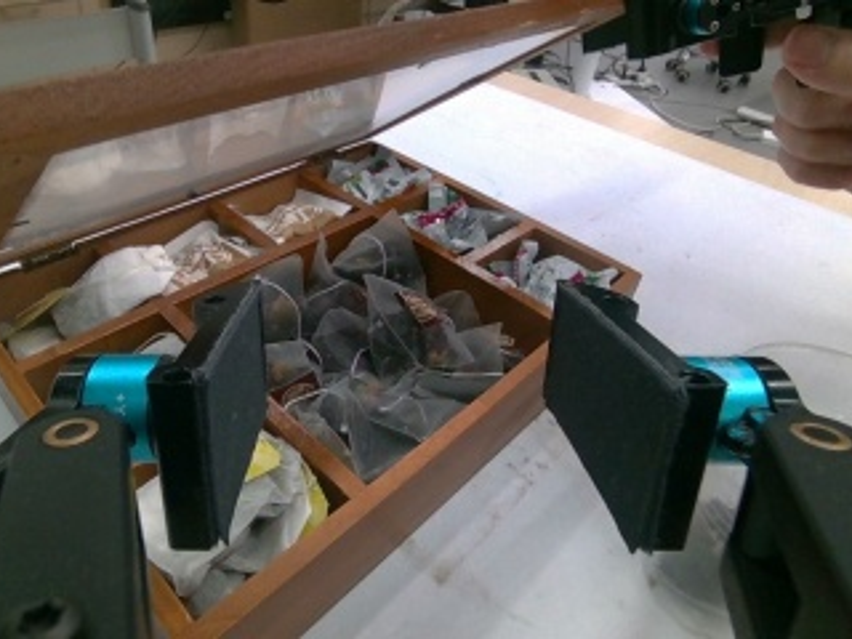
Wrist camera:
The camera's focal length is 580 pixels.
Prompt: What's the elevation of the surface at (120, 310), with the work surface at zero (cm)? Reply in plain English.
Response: The surface at (120, 310) is 5.0 centimeters above the work surface.

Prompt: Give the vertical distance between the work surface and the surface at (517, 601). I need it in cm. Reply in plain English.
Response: The surface at (517, 601) is 0.0 centimeters above the work surface.

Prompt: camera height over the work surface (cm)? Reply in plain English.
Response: The lens's height over the work surface is 21.3 centimeters.

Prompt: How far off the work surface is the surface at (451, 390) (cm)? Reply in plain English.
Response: Measured up from the work surface, the surface at (451, 390) is at 3.8 centimeters.

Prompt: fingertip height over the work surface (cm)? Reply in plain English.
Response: To bring its tips level with the work surface, the hand must descend 13.4 centimeters.

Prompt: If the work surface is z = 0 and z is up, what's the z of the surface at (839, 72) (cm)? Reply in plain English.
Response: Relative to the work surface, the height of the surface at (839, 72) is 15.4 centimeters.

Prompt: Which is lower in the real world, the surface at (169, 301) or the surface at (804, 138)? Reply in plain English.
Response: The one that's lower is the surface at (169, 301).

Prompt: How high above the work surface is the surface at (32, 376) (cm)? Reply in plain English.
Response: The surface at (32, 376) is 4.9 centimeters above the work surface.

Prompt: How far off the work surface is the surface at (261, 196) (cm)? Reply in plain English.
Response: Relative to the work surface, the height of the surface at (261, 196) is 4.7 centimeters.

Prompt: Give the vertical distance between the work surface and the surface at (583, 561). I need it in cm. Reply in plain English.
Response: Relative to the work surface, the height of the surface at (583, 561) is 0.0 centimeters.

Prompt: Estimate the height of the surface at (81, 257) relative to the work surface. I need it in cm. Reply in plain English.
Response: Relative to the work surface, the height of the surface at (81, 257) is 5.0 centimeters.

